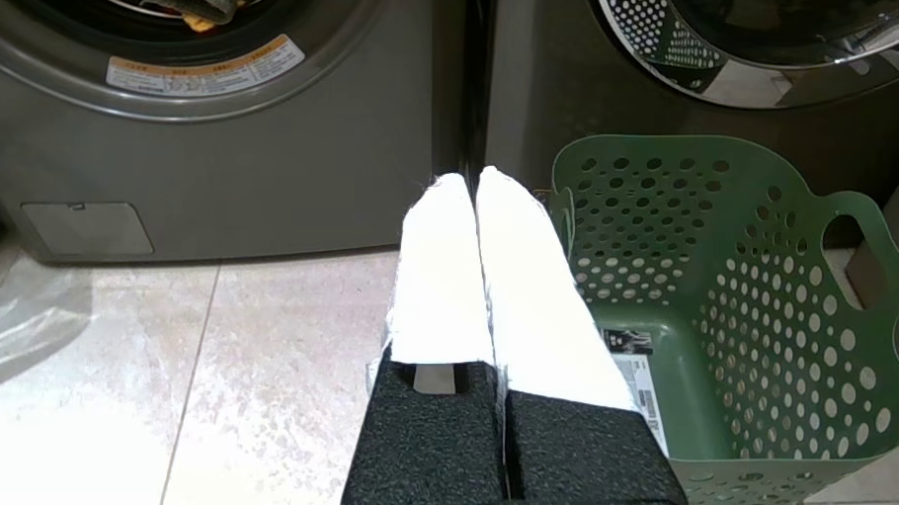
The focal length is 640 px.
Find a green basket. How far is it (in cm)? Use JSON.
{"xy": [734, 304], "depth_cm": 78.7}
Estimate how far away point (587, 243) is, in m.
0.831
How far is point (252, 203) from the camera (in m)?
0.914
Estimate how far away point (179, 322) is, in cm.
93.9
